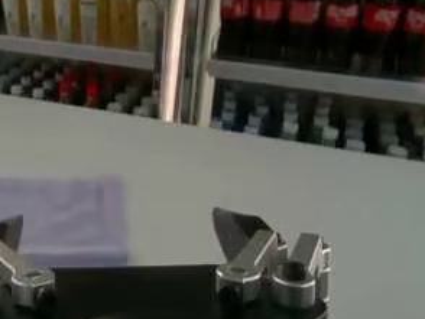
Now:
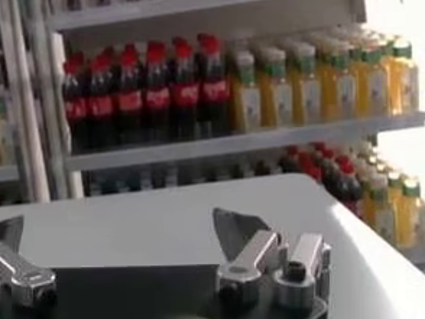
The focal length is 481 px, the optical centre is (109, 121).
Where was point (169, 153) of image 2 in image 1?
[331, 84]
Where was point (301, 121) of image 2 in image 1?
out of view
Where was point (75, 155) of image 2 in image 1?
[219, 58]
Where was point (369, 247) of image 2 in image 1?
out of view
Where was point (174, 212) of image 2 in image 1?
[359, 193]
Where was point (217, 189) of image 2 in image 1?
[422, 174]
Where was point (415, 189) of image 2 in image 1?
out of view
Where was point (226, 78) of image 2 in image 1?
out of view
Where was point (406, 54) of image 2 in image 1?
out of view
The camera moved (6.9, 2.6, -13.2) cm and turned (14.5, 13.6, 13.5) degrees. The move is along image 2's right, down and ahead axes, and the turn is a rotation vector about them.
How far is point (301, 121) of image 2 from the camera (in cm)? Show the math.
Match in image 1: out of view, so can't triangulate
Depth ≈ 115.7 cm
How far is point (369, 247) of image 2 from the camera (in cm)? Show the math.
Match in image 1: out of view, so can't triangulate
Depth ≈ 46.1 cm
